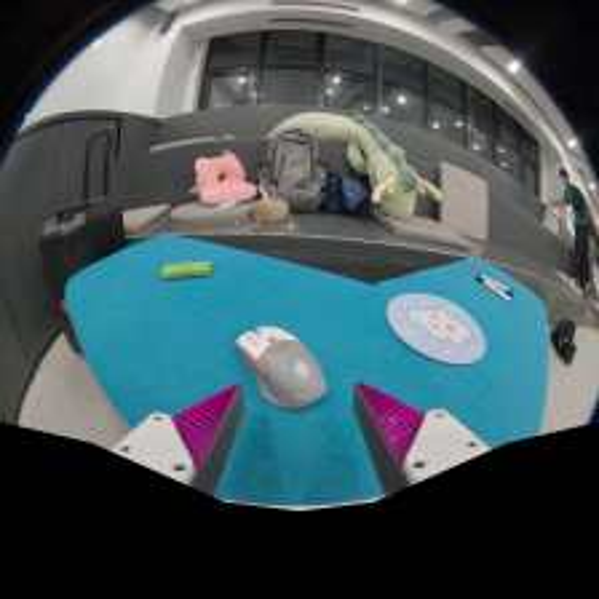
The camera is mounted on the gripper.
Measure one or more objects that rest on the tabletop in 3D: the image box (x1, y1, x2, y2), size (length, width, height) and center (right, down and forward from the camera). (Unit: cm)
gray computer mouse: [235, 326, 329, 409]; [11.1, 5.6, 3.6]; [-2.3, 7.3, 24.9] cm

